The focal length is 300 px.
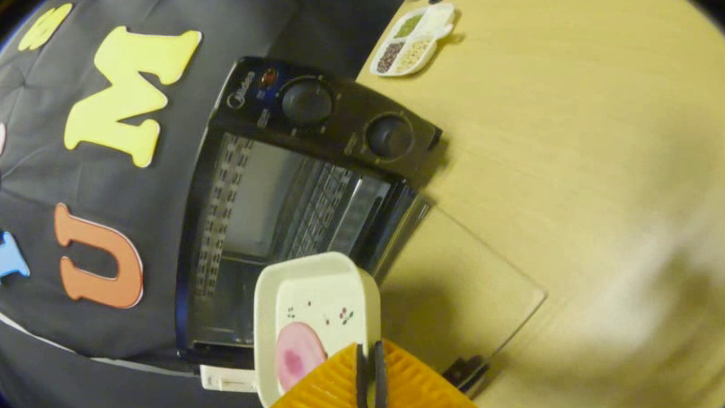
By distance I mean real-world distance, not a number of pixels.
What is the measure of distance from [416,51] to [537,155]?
0.246 m

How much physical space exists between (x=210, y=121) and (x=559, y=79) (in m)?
0.256

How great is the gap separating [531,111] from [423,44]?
0.683ft

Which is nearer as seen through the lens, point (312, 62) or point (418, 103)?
point (418, 103)

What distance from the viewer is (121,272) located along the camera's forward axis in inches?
22.01

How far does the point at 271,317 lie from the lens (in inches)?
8.78

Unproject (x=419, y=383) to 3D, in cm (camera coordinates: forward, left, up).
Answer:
(9.0, -2.3, -7.8)

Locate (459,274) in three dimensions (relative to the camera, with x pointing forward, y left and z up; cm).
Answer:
(20.3, -7.4, -5.9)

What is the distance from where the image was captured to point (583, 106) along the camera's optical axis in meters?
0.144

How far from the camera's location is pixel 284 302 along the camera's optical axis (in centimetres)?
22.1

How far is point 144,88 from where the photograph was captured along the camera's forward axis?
451mm

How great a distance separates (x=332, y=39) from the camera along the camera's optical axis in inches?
21.89

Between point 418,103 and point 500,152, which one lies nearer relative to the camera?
point 500,152

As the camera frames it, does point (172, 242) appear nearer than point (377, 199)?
No

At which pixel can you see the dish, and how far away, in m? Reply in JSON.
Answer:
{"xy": [316, 310], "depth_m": 0.188}

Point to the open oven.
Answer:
(290, 199)

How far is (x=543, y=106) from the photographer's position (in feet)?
0.574

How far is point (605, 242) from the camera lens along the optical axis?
0.119 m

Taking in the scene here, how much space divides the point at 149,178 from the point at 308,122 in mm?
566
